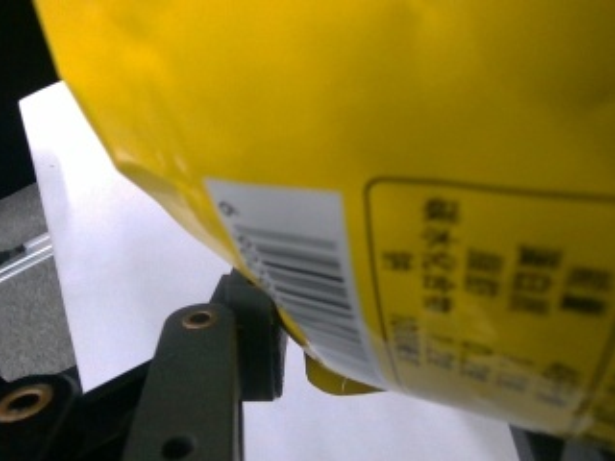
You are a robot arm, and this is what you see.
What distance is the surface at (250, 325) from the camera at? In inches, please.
That's 3.4 in.
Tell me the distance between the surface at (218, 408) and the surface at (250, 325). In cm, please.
Roughly 2.6 cm in a straight line.
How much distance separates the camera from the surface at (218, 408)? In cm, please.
Roughly 6.1 cm from the viewpoint.
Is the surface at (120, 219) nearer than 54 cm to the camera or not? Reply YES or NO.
YES.
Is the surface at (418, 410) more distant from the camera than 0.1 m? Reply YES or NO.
YES.
